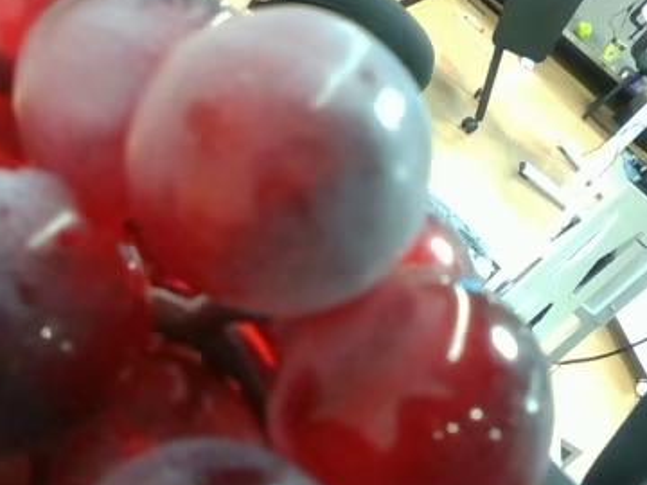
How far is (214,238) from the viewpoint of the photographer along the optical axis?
0.081 m

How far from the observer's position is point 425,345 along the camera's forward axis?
0.085 m

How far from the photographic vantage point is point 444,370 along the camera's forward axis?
84 millimetres

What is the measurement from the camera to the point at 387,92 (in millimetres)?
84

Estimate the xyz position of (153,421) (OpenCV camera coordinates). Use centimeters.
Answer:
(-1.4, 1.5, 9.0)

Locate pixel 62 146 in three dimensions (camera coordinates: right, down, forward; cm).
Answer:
(-2.2, -0.8, 9.3)

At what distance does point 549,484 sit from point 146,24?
53 mm

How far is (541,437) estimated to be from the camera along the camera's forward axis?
0.089 m

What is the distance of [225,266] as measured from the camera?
82mm

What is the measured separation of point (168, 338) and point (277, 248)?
0.82 inches

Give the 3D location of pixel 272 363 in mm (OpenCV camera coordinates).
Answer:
(-4, 10, 92)

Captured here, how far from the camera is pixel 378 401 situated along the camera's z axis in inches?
3.30

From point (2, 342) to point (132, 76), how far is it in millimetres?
24

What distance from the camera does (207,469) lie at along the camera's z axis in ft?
0.260

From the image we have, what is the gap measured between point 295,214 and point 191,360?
22 millimetres

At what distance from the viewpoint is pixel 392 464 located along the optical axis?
8.3 centimetres

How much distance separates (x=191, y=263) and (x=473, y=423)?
25mm

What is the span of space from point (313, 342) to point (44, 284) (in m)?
0.022
